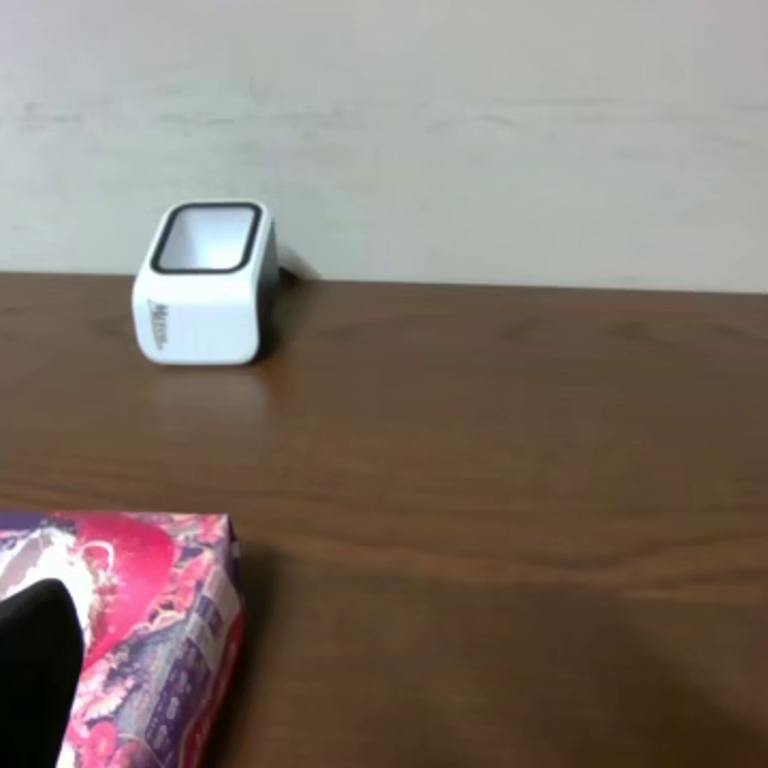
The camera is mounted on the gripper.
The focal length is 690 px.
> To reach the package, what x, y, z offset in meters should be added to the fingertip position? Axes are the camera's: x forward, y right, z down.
(0.156, -0.096, 0.032)
